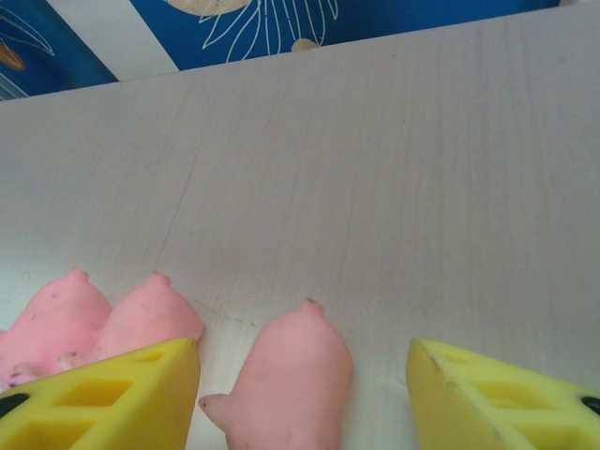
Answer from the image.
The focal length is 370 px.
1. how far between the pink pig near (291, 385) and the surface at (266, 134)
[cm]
~11.6 cm
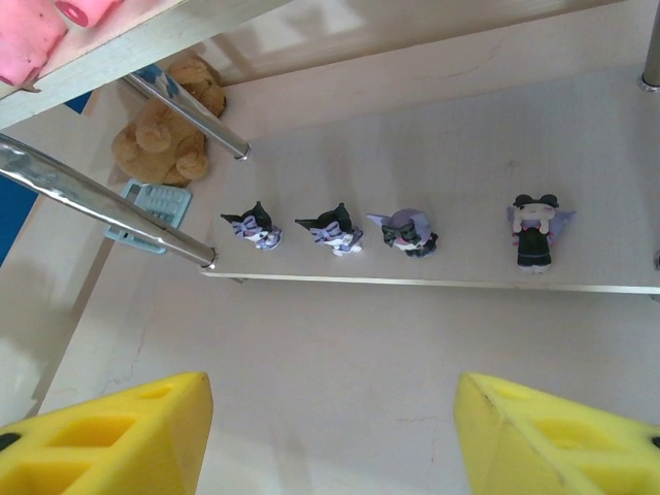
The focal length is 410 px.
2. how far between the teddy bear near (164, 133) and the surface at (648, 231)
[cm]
~61.7 cm
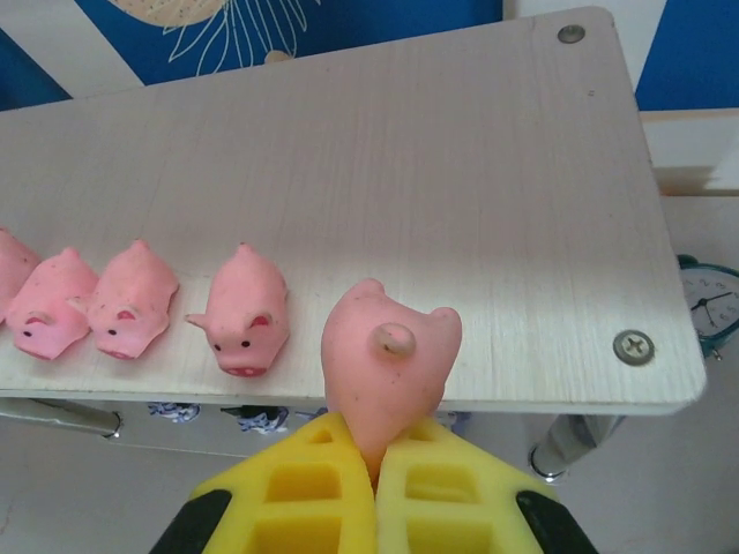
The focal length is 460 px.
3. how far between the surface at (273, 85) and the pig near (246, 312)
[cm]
~15.7 cm
